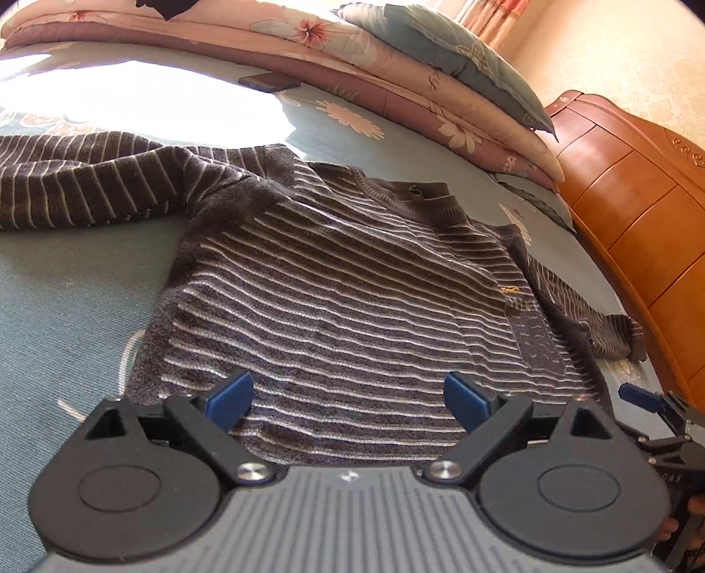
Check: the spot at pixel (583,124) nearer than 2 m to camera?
Yes
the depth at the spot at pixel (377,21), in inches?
22.0 in
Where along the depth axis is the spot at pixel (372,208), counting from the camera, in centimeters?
35.5 cm
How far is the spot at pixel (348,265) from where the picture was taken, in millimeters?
253 mm
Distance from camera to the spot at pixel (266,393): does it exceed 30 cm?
No
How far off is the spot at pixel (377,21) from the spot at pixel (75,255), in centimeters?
77.4 cm
